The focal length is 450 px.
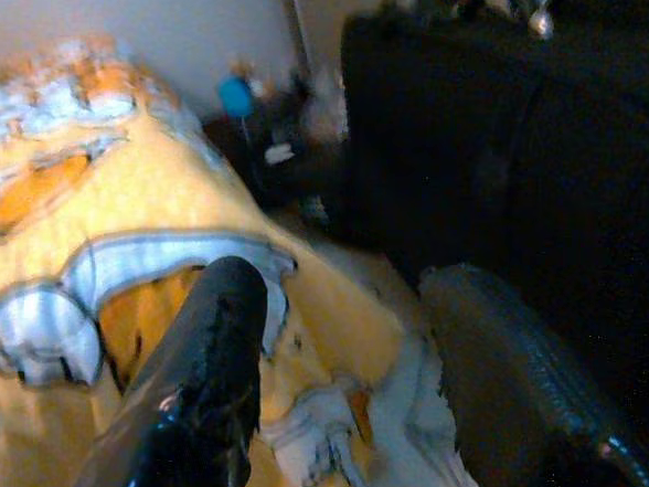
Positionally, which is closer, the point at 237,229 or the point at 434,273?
the point at 434,273

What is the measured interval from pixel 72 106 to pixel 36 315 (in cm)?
54.8

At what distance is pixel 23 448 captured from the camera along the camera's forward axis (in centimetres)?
40.3

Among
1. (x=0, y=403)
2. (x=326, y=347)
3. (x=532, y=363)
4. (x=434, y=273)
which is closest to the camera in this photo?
(x=532, y=363)

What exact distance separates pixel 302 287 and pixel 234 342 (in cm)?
44.5

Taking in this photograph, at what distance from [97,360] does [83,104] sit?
22.78 inches

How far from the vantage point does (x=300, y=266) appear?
1.676 ft

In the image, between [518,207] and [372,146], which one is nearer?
[518,207]

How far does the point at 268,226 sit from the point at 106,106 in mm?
474

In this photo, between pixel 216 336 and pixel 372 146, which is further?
pixel 372 146

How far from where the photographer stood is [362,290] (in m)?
0.56

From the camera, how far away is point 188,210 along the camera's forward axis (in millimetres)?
480

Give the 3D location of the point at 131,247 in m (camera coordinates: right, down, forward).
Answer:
(-0.193, 0.004, 0.445)

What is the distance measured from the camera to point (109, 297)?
16.73 inches

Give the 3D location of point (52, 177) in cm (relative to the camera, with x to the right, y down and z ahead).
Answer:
(-35.0, -8.5, 56.7)

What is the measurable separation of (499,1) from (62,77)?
34.67 inches

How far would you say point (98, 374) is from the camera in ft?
1.39

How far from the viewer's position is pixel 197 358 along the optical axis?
0.203ft

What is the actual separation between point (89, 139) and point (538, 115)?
0.61m

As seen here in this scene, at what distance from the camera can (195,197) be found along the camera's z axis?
1.633 ft

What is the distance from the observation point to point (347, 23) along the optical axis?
85.6cm

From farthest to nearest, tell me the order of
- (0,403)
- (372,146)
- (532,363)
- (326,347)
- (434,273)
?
(372,146), (326,347), (0,403), (434,273), (532,363)

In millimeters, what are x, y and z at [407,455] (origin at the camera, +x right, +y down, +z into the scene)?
(142, 362, 767)
